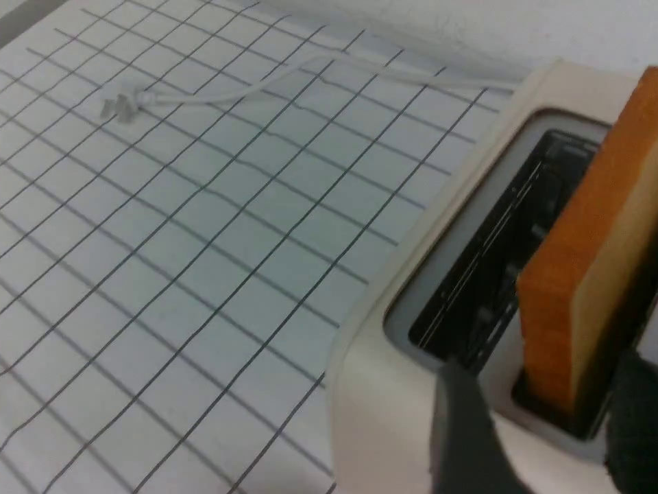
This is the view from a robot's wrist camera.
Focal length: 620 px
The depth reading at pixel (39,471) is 0.403 metres.
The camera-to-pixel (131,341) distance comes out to 0.459 metres.
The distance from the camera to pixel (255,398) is 0.419 metres.
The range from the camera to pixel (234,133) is 0.592 metres.
